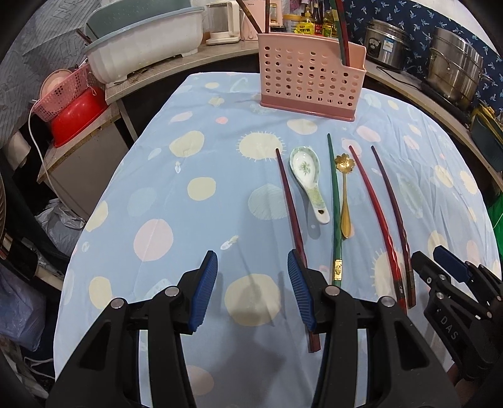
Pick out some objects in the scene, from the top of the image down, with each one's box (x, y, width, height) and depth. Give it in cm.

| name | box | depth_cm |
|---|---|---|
| pink plastic basket | [258, 33, 108, 88] | 26.7 |
| green chopstick | [327, 133, 15, 154] | 15.7 |
| white ceramic spoon | [290, 147, 40, 77] | 23.2 |
| red chopstick | [275, 148, 46, 204] | 12.1 |
| gold flower spoon | [335, 153, 20, 86] | 22.8 |

